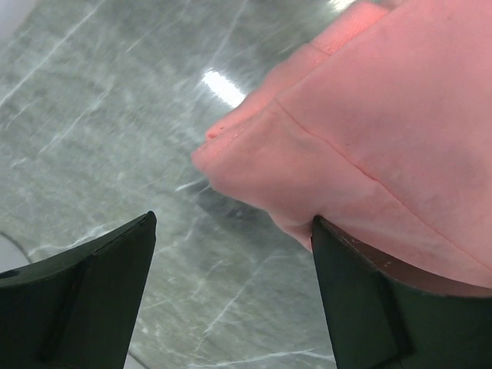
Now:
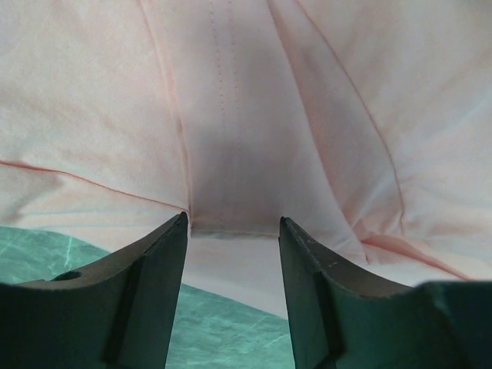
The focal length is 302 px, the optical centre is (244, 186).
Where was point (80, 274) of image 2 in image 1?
on the gripper
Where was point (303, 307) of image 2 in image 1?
on the gripper
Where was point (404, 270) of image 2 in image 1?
out of view
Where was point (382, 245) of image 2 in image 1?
out of view
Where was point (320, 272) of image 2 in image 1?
on the gripper
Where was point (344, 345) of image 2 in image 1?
on the gripper
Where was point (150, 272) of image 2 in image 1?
on the gripper
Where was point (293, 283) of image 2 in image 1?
on the gripper
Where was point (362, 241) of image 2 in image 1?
out of view
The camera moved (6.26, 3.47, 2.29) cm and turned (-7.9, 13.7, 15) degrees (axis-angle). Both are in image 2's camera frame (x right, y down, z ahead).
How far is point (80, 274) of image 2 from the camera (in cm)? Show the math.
In image 1: it moves with the camera, so can't triangulate
Estimated depth ≈ 7.7 cm
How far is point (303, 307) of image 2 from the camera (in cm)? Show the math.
In image 1: it moves with the camera, so can't triangulate
Estimated depth ≈ 9.1 cm
